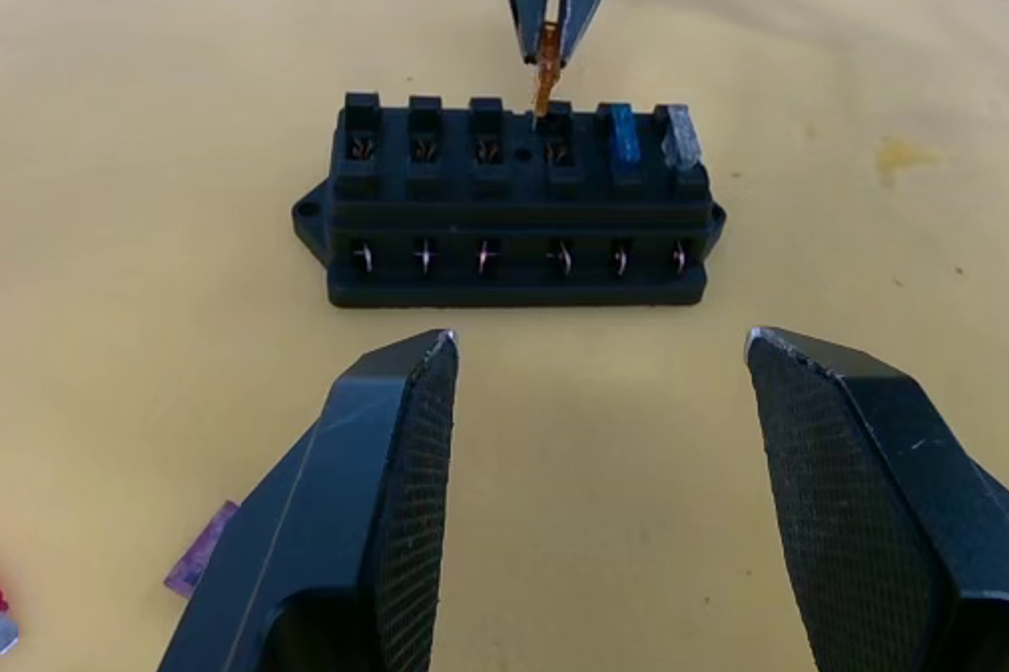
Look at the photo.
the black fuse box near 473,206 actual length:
10.6 centimetres
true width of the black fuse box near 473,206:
5.0 centimetres
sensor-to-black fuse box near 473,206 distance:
18.5 centimetres
